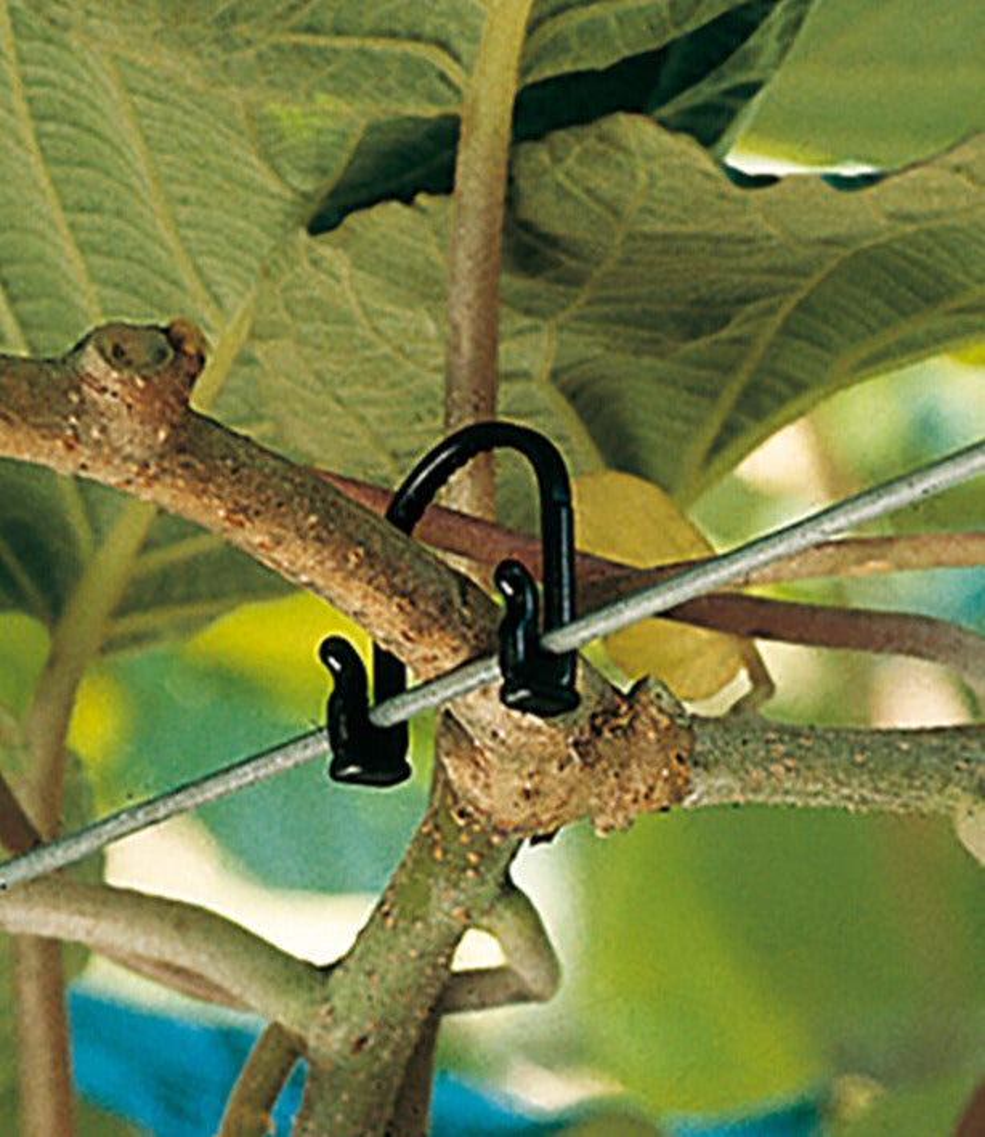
Q1. Give me the width of the large black clip at (x=515, y=631), please. [centimetres] Answer in a sentence.
A1. Side to side, the width of the large black clip at (x=515, y=631) is about 4.3 cm.

Q2. Do you think the large black clip at (x=515, y=631) or the yellow green leaf at (x=647, y=544) is closer to the camera? Answer in a sentence.
A2. Looking at the large black clip at (x=515, y=631) and the yellow green leaf at (x=647, y=544), what sits nearer the lens is the large black clip.

Q3. The large black clip at (x=515, y=631) — real length, in centimetres? Answer in a sentence.
A3. End to end, the large black clip at (x=515, y=631) spans about 6.8 cm.

Q4. For a two-finger grasp, how wide is the smooth green stem at (x=79, y=656), in centimetres? Answer in a sentence.
A4. The smooth green stem at (x=79, y=656) has a width of 1.2 cm.

Q5. Is it the thin twig at (x=417, y=1084) or the smooth green stem at (x=79, y=656) that's farther from the camera? Answer in a sentence.
A5. Depth comparison of the thin twig at (x=417, y=1084) and the smooth green stem at (x=79, y=656): the farther is the smooth green stem.

